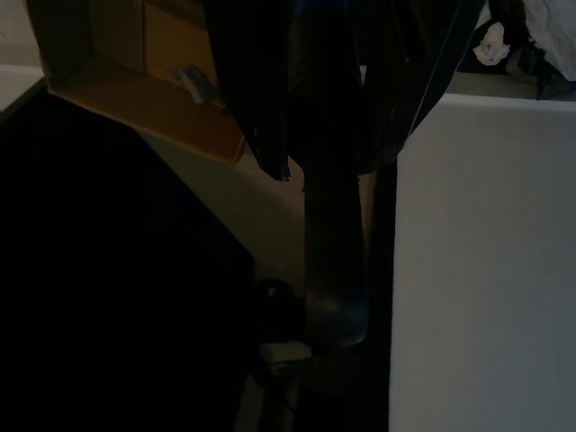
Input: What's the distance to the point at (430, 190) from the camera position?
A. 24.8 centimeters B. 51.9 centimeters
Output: B. 51.9 centimeters
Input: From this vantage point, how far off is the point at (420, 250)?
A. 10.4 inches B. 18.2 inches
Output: B. 18.2 inches
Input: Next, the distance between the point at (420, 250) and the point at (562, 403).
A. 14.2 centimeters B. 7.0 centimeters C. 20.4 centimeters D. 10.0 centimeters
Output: C. 20.4 centimeters
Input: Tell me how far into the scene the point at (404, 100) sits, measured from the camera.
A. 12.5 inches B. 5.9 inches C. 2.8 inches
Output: C. 2.8 inches
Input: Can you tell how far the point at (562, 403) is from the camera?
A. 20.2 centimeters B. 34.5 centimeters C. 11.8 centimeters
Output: B. 34.5 centimeters
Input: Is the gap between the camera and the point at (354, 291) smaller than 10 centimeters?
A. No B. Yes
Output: B. Yes
